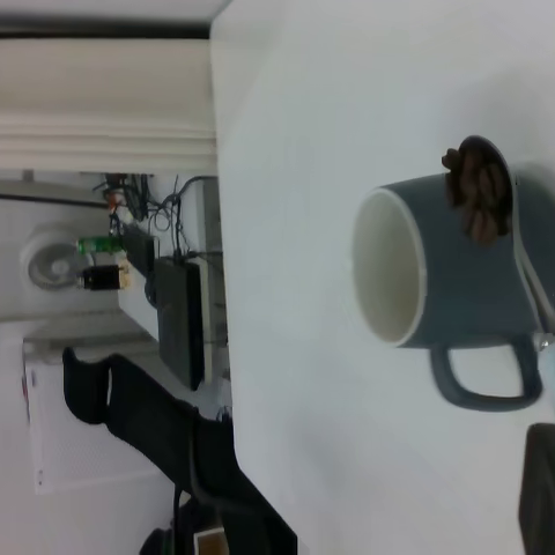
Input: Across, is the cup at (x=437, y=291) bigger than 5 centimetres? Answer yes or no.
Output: yes
